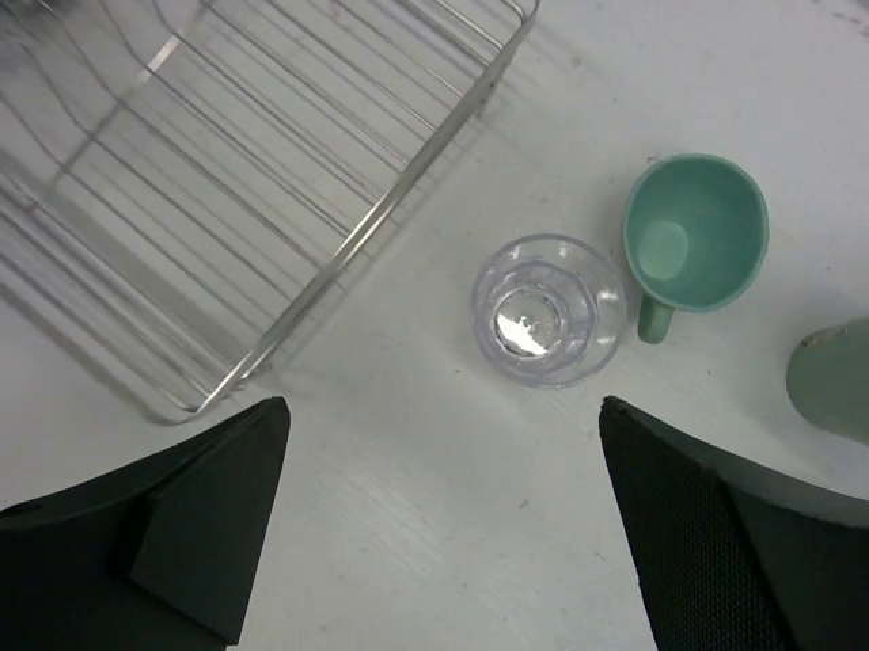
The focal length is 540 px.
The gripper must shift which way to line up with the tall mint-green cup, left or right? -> To reach the tall mint-green cup, the hand has to go right.
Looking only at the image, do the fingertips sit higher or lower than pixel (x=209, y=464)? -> In the image, the fingertips appear higher than pixel (x=209, y=464).
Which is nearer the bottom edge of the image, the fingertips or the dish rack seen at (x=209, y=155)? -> The fingertips are closer to the bottom edge than the dish rack seen at (x=209, y=155).
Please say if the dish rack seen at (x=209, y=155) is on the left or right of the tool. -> To line up with the dish rack, the gripper must shift left.
